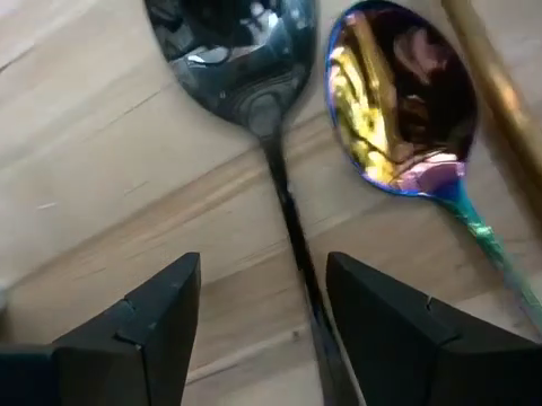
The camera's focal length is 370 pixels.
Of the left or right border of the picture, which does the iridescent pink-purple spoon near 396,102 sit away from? left
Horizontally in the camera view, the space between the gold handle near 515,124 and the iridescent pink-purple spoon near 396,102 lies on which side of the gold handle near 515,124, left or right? left
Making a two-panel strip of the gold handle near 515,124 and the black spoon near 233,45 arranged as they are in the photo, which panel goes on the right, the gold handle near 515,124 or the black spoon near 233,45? the gold handle
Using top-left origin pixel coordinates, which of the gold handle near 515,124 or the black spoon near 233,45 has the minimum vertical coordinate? the black spoon
